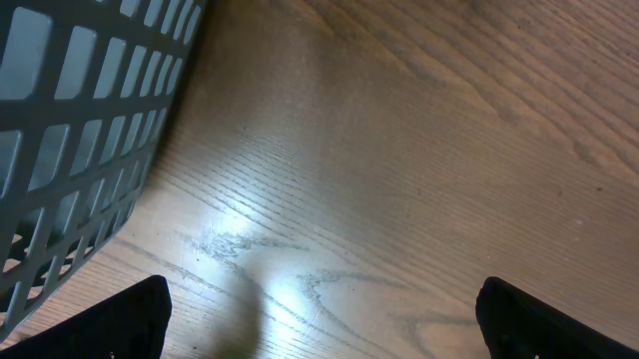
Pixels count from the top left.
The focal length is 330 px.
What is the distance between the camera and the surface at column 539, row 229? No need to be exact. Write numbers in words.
Thirty-two centimetres.

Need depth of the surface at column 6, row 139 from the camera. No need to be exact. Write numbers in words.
Ten centimetres.

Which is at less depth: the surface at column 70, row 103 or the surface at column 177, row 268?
The surface at column 70, row 103.

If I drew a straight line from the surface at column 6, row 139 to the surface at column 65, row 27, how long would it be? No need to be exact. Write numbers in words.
Four centimetres.

